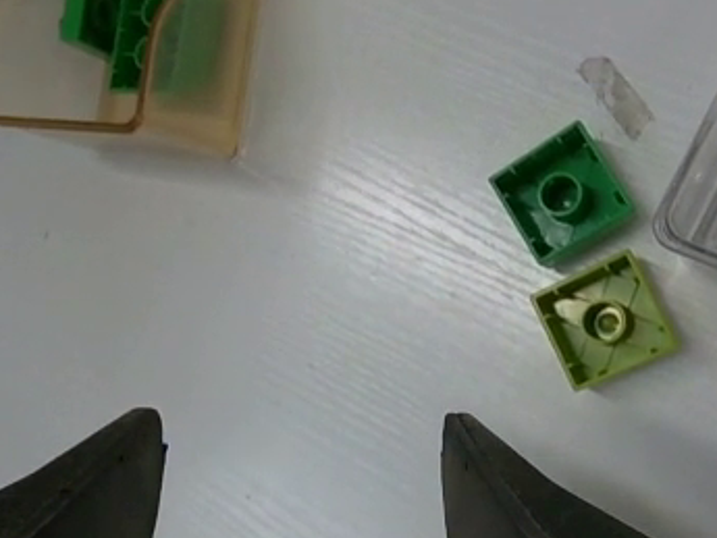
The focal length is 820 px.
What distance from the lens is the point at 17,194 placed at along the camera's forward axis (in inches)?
14.25

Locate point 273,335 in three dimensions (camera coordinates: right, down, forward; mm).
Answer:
(-32, 25, 304)

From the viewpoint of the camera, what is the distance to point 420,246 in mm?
285

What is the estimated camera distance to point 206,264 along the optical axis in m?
0.319

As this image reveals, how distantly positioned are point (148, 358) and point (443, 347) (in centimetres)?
12.4

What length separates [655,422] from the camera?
9.83 inches

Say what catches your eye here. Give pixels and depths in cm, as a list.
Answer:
- yellow-green brick (607, 320): 24.1 cm
- dark green brick (564, 192): 25.3 cm

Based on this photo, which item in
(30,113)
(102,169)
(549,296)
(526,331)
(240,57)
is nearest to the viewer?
(549,296)

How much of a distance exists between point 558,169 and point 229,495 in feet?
0.554

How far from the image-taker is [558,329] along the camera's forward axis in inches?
9.62

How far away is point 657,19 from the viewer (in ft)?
0.857

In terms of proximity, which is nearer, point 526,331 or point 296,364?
point 526,331

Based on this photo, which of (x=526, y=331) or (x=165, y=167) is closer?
(x=526, y=331)

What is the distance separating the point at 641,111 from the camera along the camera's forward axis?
26.1 cm

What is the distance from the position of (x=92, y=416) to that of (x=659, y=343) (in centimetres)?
22.6

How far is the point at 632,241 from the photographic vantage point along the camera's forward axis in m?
0.258

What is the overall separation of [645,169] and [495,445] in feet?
0.534

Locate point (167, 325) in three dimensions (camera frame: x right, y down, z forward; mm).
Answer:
(-77, 23, 324)
